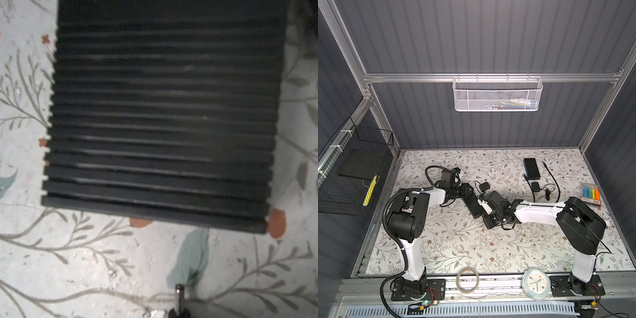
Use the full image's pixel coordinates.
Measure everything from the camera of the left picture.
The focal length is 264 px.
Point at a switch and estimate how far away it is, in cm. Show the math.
Pixel: (167, 101)
Opposite edges: (53, 79), (278, 101)
Span in the image = √((278 - 53)² + (101 - 79)²) = 226 px
Actual span ≈ 6.5 cm
Distance = focal length · actual span / span in the image = 264 · 6.5 / 226 = 7.6 cm
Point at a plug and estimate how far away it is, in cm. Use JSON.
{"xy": [178, 316], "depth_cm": 9.4}
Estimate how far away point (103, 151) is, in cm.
7.5
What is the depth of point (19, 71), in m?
0.110
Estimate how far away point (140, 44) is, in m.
0.073
